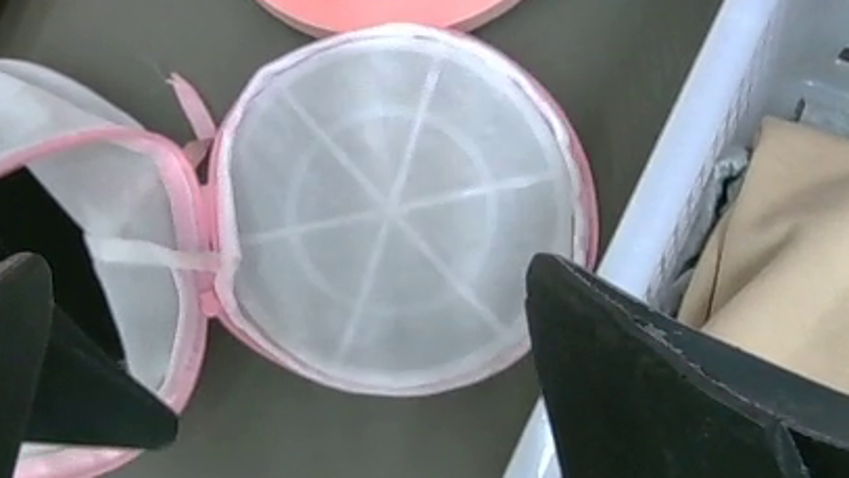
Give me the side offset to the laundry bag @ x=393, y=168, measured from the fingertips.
43 mm to the right
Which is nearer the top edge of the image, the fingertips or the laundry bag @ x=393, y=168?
The laundry bag @ x=393, y=168
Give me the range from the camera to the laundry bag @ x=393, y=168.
About 362 mm
